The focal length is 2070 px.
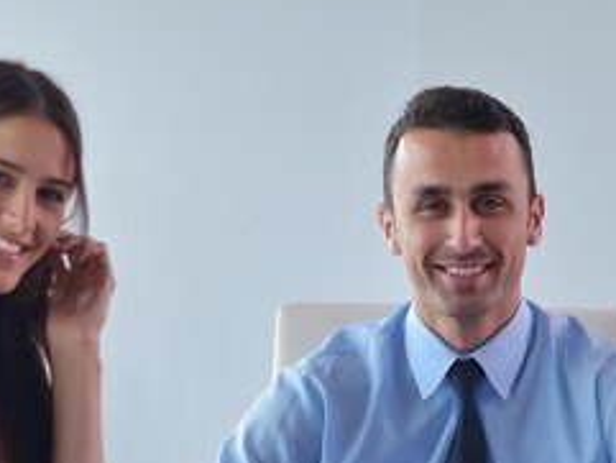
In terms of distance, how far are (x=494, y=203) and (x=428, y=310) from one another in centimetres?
19

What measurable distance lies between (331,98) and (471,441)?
2.17 m

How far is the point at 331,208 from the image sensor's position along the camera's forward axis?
195 inches

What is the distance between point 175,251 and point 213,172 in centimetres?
22

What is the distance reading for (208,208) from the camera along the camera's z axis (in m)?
5.10

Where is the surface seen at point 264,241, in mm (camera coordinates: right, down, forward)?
(-104, 25, 5020)

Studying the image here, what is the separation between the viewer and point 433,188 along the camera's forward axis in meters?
3.04

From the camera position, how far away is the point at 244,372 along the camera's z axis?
504 centimetres

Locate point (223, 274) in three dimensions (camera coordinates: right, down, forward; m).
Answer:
(-0.20, 0.11, 5.08)

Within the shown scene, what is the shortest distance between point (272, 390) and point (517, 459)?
1.22 feet

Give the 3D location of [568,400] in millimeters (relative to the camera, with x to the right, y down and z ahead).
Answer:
(372, 242, 2945)

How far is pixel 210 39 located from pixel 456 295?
229cm

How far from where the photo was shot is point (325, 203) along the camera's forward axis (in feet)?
16.3

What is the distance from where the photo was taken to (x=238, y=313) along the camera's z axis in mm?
5060

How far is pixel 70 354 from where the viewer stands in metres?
2.96

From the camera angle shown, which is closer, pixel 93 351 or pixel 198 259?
pixel 93 351

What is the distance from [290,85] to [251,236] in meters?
0.38

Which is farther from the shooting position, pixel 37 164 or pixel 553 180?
pixel 553 180

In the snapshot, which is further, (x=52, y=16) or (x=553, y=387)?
(x=52, y=16)

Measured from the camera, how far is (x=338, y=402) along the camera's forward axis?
9.71 ft

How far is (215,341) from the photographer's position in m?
5.08
